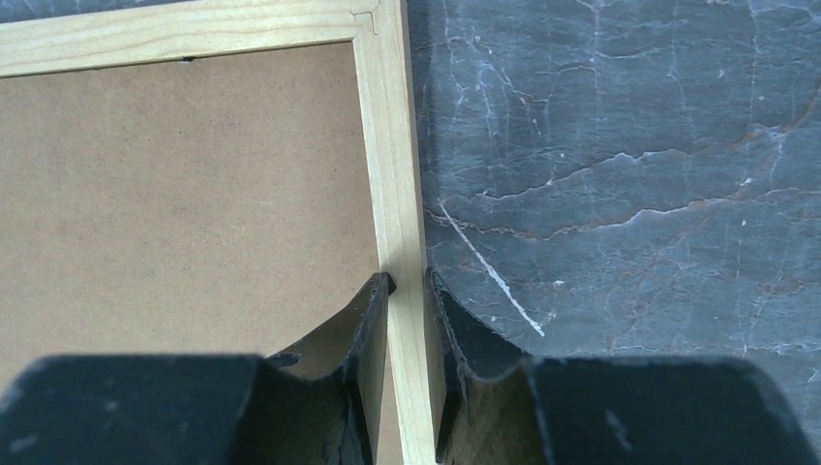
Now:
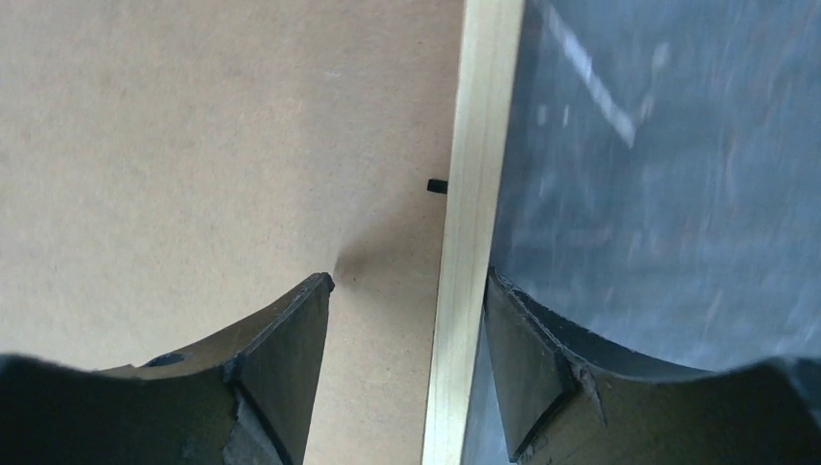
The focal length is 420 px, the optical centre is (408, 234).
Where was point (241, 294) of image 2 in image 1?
hidden
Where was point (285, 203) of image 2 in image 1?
hidden
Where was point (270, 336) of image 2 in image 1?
on the gripper
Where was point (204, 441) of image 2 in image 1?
on the gripper
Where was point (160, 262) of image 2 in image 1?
hidden
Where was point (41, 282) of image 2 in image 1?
hidden
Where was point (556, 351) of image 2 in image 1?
on the gripper
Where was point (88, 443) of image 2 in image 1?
on the gripper
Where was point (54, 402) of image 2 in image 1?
on the gripper
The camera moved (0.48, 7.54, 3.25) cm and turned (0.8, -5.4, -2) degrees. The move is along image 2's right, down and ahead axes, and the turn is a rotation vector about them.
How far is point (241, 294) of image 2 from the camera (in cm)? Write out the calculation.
Same point in image 1: hidden, so can't triangulate
Estimated depth ≈ 17.9 cm
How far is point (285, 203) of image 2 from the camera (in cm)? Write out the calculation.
Same point in image 1: hidden, so can't triangulate
Estimated depth ≈ 16.1 cm
